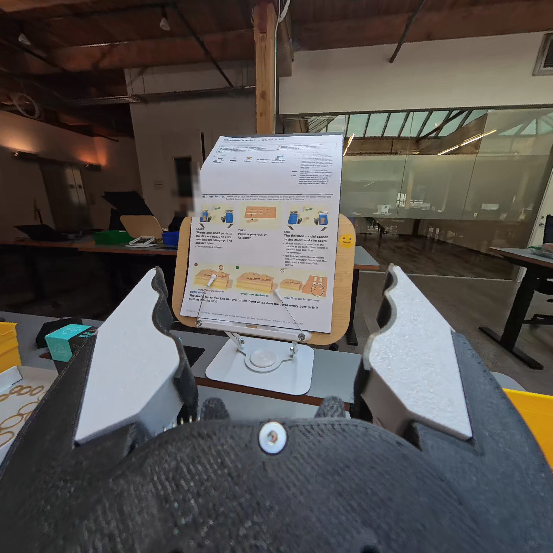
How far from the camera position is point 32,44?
11.646 ft

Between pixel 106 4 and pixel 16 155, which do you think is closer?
pixel 106 4

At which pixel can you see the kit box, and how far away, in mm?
[64,344], 322 mm

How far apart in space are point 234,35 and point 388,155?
2831 millimetres

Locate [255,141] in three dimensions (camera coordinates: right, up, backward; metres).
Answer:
(-0.047, 0.298, -0.514)

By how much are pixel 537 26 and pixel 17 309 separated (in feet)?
21.983

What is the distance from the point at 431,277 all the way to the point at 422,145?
2037 mm

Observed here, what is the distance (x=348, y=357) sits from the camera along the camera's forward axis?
1.827ft

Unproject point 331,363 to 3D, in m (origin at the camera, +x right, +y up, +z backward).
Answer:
(0.128, -0.201, -0.539)

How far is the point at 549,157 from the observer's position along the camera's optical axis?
3.202m

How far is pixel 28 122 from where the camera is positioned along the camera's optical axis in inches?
192.24

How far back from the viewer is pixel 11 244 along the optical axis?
222.5cm

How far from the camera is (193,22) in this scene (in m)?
3.164

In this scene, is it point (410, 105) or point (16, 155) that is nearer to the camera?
point (410, 105)

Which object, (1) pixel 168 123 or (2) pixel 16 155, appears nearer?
(1) pixel 168 123

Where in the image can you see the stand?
(345, 269)

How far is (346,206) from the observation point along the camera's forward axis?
3.852 meters

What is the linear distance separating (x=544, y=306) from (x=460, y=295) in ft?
2.427

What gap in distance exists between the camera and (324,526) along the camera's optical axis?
39mm
